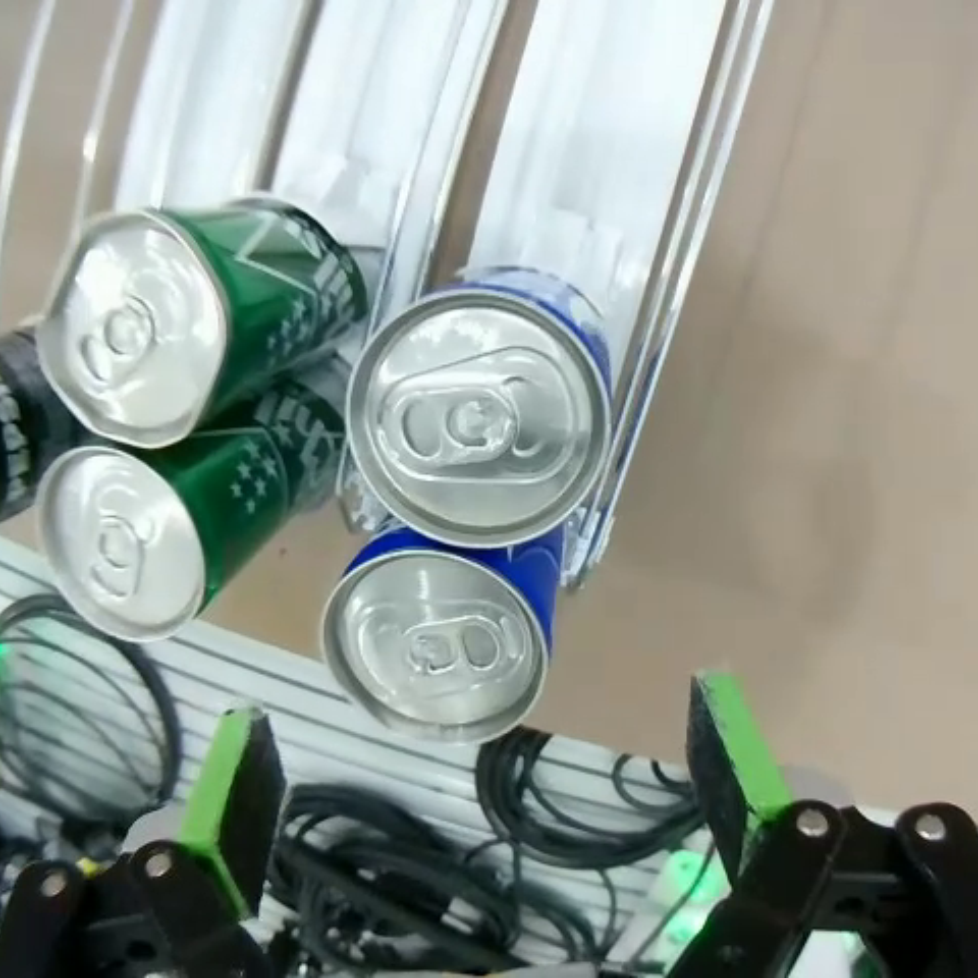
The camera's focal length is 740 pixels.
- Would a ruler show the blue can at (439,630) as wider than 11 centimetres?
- No.
